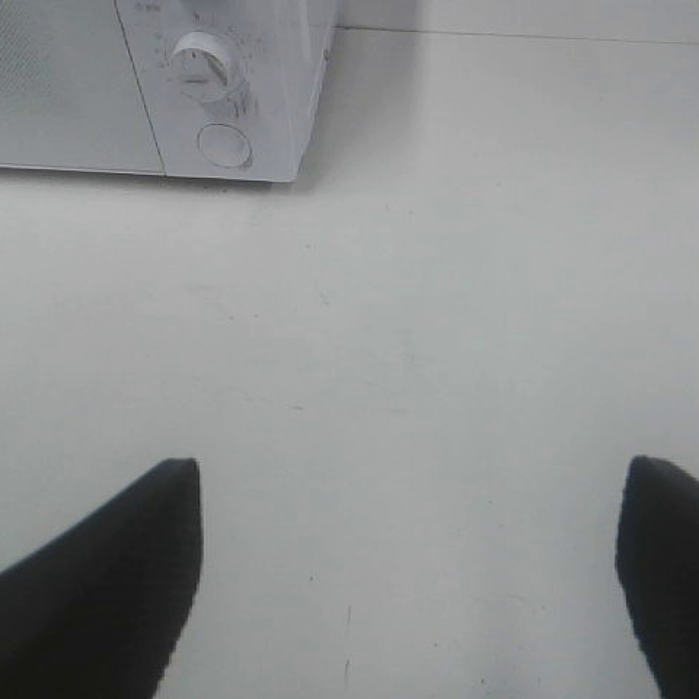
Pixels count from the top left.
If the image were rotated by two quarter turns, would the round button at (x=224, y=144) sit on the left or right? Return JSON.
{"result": "right"}

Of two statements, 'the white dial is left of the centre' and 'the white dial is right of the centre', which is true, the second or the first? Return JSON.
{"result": "the first"}

